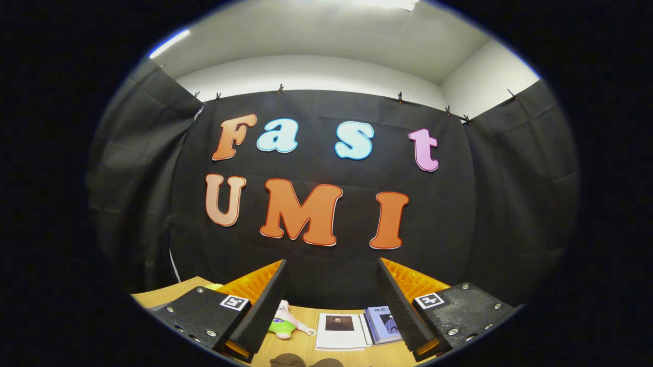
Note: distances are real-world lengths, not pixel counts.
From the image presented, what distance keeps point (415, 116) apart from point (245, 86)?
1.866m

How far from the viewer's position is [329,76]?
5.394 ft

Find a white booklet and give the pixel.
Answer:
(340, 331)

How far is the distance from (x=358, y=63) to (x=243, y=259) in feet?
8.834

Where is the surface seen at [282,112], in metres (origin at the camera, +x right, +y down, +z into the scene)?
(-0.272, -0.504, 0.949)

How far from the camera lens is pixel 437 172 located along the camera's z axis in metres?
0.814

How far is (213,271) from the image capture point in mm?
699

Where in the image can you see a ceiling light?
[170, 43]

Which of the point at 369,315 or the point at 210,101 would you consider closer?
the point at 369,315

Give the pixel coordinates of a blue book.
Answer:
(384, 324)

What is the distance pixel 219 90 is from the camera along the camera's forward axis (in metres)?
1.539

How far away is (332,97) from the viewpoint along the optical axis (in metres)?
0.971

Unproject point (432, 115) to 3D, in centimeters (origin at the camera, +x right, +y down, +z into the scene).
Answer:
(73.1, -56.2, 93.6)

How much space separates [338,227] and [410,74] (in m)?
2.573

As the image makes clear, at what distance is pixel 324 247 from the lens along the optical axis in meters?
0.723

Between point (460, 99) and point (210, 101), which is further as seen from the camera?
point (460, 99)

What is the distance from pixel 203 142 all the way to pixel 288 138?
0.652 metres

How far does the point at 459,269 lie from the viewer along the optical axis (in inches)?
25.26

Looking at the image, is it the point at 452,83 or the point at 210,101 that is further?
the point at 452,83

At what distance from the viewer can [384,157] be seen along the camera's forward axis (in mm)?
842
